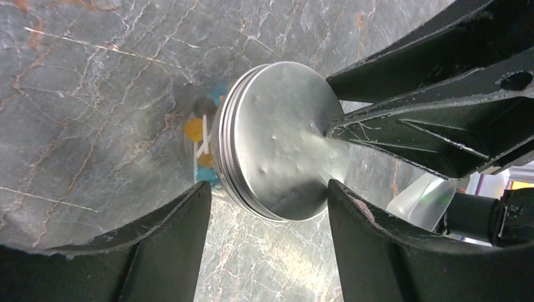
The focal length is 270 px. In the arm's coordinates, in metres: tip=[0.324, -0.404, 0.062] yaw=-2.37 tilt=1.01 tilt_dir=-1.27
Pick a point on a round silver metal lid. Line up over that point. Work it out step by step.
Round silver metal lid: at (277, 158)
Spot straight below the gripper: (267, 185)
Gap right in the image ≈ -0.008 m (measured in the arm's xy plane; from this camera angle, the point appears right of the landing spot)
Gap up in the image ≈ 0.016 m
Image right, in the arm's axes = (cos(yaw), sin(yaw)) = (cos(-2.37), sin(-2.37)) = (-0.717, -0.697)
Image up, in the arm's axes = (-sin(yaw), cos(yaw)) = (0.697, -0.717)
Move = gap right × image right + gap up × image up = -0.008 × (-0.717, -0.697) + 0.016 × (0.697, -0.717) = (0.017, -0.006) m
Goal = tip + move = (0.324, -0.404) + (0.017, -0.006) = (0.341, -0.410) m
Length of the move = √(0.017² + (-0.006)²) = 0.018 m
Lined up before the move (within 0.02 m)? 0.018 < 0.02, so yes
